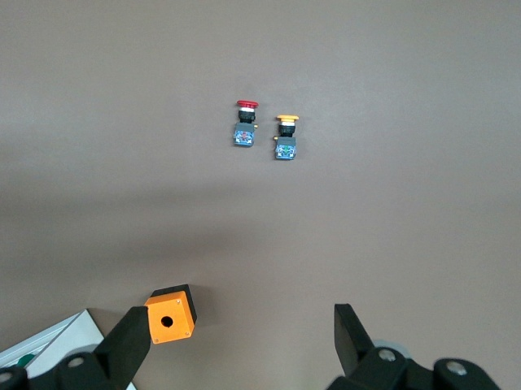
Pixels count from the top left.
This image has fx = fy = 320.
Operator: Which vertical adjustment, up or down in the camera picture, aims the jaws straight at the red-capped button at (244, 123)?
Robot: up
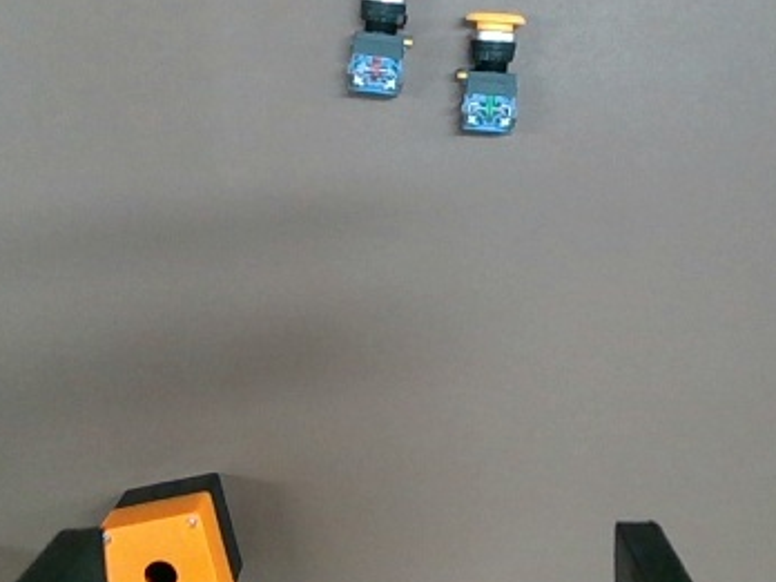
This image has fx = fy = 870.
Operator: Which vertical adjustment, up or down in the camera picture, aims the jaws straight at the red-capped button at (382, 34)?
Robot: up
